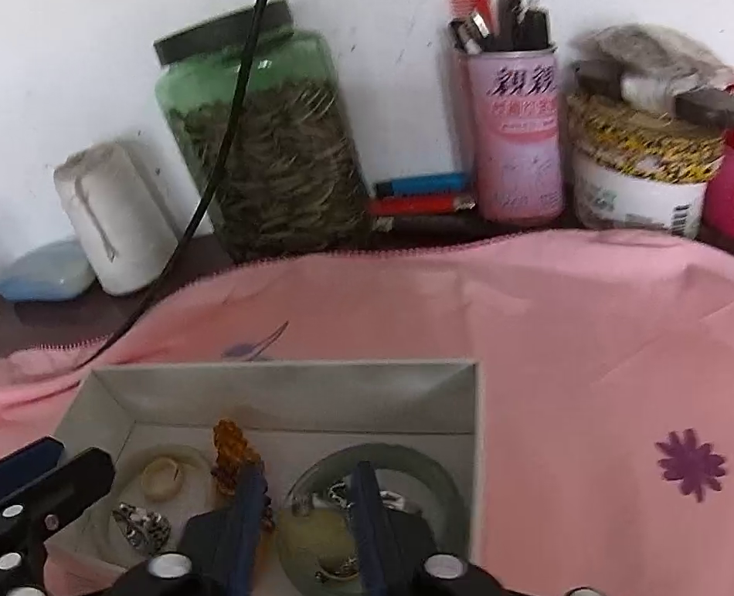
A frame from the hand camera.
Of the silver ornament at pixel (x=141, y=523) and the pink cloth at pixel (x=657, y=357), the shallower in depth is the silver ornament.
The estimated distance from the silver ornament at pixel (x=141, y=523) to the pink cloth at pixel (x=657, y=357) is 24.9 cm.
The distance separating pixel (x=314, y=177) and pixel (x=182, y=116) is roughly 9.2 cm.
